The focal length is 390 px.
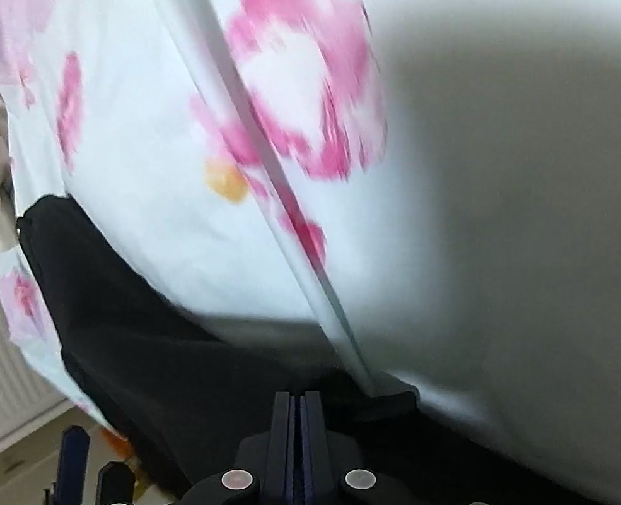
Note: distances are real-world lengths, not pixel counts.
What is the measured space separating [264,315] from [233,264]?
2.7 cm

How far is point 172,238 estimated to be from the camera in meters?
0.19

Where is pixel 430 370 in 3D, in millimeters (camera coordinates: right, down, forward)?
(42, 40, 125)

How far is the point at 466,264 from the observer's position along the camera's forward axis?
103 mm

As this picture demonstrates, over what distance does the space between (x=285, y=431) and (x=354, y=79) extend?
0.324ft

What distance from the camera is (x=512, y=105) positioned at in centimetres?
7.8

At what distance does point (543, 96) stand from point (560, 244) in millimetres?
37

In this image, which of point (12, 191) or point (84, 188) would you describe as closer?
point (84, 188)

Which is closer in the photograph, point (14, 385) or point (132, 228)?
point (132, 228)

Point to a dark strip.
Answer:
[138,331]

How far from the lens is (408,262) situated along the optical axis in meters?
0.12

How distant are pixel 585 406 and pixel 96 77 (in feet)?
0.88

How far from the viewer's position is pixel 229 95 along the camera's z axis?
0.423ft

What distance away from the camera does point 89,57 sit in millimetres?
176

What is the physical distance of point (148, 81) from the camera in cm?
15.3

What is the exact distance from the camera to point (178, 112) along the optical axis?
0.15 metres

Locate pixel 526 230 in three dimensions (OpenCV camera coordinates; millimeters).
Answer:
(56, -7, 88)

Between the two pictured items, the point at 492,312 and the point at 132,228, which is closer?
the point at 492,312
